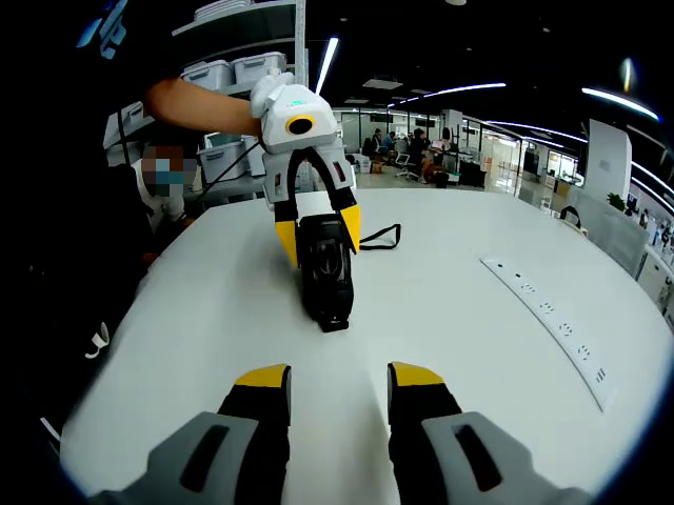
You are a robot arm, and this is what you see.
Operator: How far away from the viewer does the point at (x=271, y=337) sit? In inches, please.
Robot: Approximately 7.5 in.
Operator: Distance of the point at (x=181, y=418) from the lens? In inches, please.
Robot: About 4.2 in from the camera.
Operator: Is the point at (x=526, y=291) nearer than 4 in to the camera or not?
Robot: no
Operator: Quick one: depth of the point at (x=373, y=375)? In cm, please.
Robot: It's 15.6 cm away.
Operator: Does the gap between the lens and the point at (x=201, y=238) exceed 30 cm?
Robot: yes
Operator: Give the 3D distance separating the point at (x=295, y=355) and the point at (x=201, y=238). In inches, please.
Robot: 13.8 in
